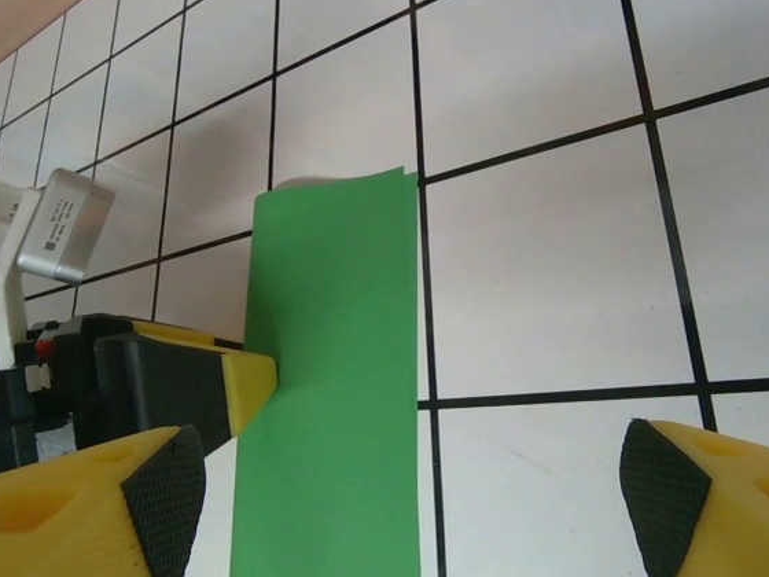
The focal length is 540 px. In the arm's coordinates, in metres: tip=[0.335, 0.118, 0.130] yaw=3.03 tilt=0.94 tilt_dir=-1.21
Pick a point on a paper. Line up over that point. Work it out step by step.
Paper: at (333, 371)
Spot straight below the gripper: (595, 447)
Error right in the image ≈ -0.116 m
Error up in the image ≈ 0.035 m
Image right, in the arm's axes = (cos(yaw), sin(yaw)) = (cos(3.03), sin(3.03)) = (-0.994, 0.111)
Image up, in the arm's axes = (-sin(yaw), cos(yaw)) = (-0.111, -0.994)
Move = error right * image right + error up * image up = -0.116 * (-0.994, 0.111) + 0.035 * (-0.111, -0.994) = (0.111, -0.048) m
Target = tip + move = (0.335, 0.118) + (0.111, -0.048) = (0.446, 0.070) m
Distance to move = sqrt(0.111^2 + (-0.048)^2) = 0.121 m
Already lined up (within 0.02 m)? 0.121 >= 0.02, so no
